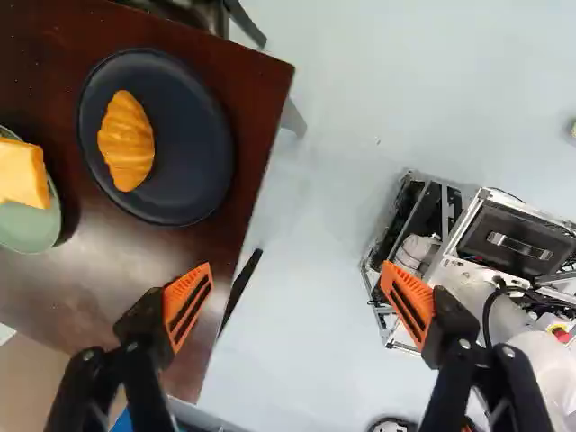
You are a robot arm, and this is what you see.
how wide would u say the golden croissant @ <124, 134> is
(in mm)
Answer: 76 mm
Can you tell how far the dark plate @ <186, 184> is from the camera in mm?
Answer: 349 mm
Quick one: depth of the golden croissant @ <124, 134> in mm?
Answer: 302 mm
What is the direct line distance between the golden croissant @ <124, 134> and the dark plate @ <186, 184> in mm?
Answer: 102 mm
